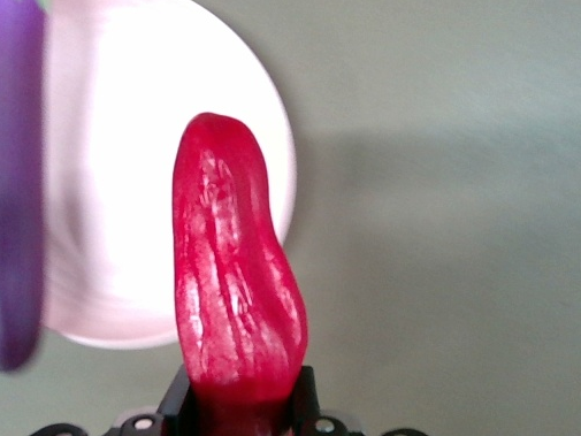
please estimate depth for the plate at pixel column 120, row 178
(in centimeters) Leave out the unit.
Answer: 26.1
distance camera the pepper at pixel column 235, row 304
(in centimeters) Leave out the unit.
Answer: 11.9
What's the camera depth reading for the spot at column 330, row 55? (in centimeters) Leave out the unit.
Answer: 26.1
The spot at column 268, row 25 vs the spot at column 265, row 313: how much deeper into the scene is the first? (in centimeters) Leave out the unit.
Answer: 13.7
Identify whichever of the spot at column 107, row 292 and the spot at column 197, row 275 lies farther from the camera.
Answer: spot at column 107, row 292
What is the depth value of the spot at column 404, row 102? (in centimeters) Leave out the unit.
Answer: 26.5
